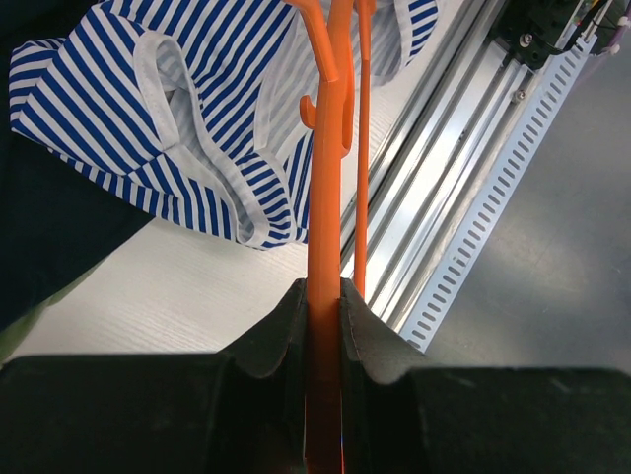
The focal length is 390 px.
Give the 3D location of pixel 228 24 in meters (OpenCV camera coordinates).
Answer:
(-0.065, -0.151, 0.271)

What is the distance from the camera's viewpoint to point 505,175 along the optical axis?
1.361 ft

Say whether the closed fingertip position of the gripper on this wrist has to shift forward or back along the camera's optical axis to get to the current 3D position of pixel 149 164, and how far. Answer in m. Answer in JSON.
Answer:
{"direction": "forward", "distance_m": 0.089}

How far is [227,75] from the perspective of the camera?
0.939 feet

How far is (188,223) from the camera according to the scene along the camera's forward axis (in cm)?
28.8

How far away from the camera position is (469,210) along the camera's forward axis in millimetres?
408

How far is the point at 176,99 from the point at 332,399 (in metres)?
0.24

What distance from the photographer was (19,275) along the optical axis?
0.888 feet

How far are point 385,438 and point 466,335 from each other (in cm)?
41.8

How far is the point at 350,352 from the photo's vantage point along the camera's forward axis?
80mm

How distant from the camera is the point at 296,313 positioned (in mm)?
105

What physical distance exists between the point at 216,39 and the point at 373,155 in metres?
0.17

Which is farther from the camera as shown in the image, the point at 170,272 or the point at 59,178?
the point at 170,272

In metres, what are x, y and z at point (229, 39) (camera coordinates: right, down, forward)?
(-0.066, -0.142, 0.275)

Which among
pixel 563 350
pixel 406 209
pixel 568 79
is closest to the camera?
pixel 406 209

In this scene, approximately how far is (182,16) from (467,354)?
0.42 meters

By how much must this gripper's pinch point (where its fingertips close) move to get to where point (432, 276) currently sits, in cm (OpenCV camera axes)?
(11.7, 2.1, 25.7)

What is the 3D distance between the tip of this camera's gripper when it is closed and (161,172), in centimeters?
15.1

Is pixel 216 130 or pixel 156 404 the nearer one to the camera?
pixel 156 404

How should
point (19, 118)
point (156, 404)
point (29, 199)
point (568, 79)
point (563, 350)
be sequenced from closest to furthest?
point (156, 404) → point (19, 118) → point (29, 199) → point (568, 79) → point (563, 350)

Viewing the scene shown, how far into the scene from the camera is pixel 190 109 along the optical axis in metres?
0.28

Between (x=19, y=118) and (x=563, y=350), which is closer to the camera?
(x=19, y=118)

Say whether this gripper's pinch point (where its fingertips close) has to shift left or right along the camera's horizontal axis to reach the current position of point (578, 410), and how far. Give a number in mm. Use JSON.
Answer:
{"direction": "right", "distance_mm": 20}

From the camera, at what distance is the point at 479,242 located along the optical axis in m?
0.42

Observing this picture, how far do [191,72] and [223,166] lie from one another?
0.228 feet

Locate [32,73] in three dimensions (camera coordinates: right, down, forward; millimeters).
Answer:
(-168, -95, 222)

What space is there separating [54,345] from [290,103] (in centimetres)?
28.0
